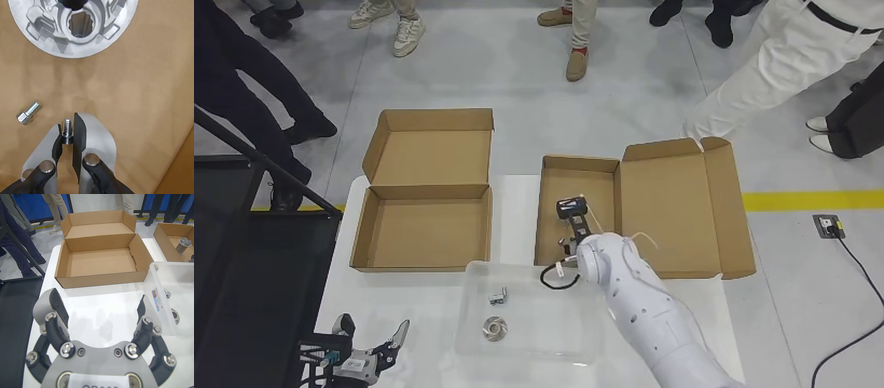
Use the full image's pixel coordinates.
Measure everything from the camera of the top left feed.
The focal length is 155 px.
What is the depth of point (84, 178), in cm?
8.7
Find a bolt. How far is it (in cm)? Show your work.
Location: (67, 133)
Edge pixels: (67, 117), (67, 144)
Apparent span = 144 − 117 = 27 px
Actual span ≈ 2.1 cm
Distance = focal length × actual span ÷ apparent span = 155 × 2.1 ÷ 27 = 12.1 cm
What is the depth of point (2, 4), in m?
0.119
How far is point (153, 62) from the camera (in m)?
0.135
